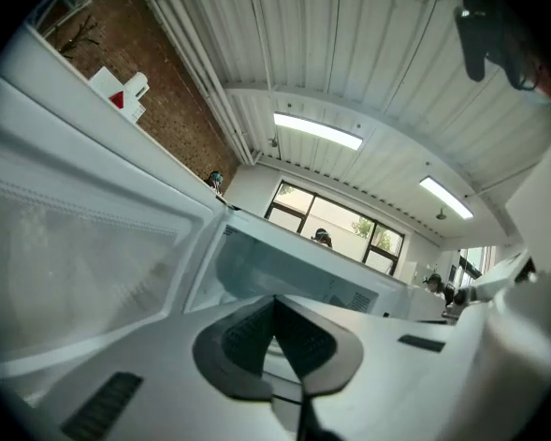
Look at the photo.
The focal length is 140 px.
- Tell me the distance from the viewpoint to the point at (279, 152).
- 2.89 m
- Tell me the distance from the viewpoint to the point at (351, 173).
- 2.51 m
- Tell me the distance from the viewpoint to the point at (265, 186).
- 3.17 m
